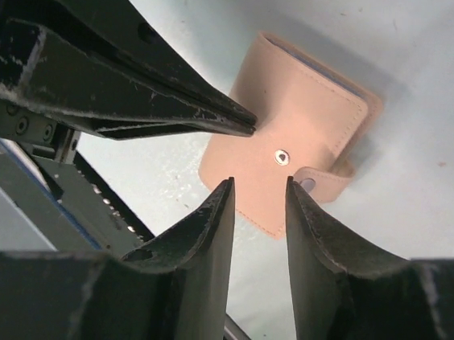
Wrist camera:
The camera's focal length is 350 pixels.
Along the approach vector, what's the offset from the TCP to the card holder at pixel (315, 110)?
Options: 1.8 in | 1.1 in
1.8 in
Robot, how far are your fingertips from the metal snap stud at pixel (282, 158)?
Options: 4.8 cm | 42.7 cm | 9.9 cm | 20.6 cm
4.8 cm
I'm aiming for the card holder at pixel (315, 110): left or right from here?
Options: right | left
right
